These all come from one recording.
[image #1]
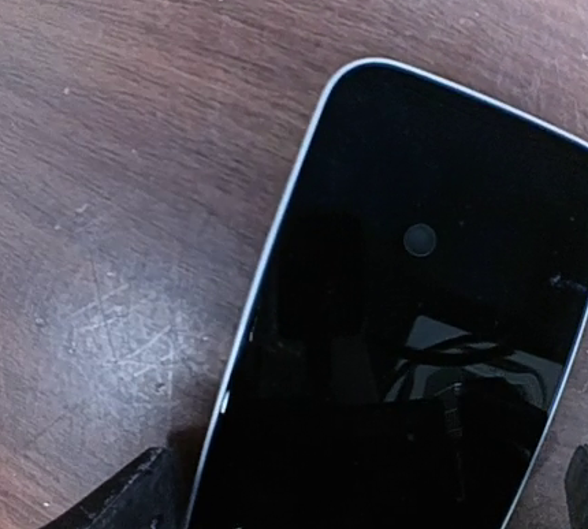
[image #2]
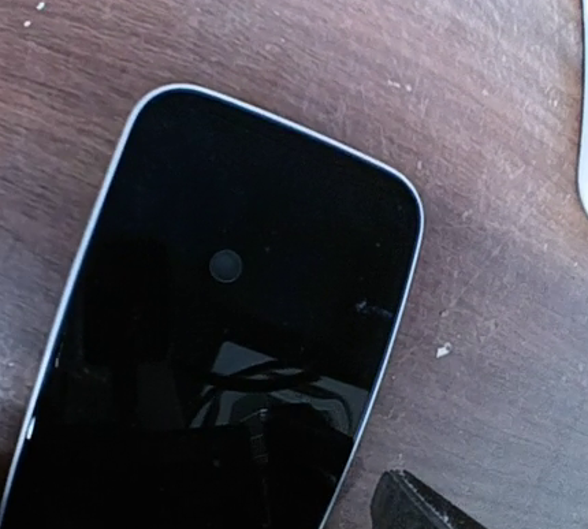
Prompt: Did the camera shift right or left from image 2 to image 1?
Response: left

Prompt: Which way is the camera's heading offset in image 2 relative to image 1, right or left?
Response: right

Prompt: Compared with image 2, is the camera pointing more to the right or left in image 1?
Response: left

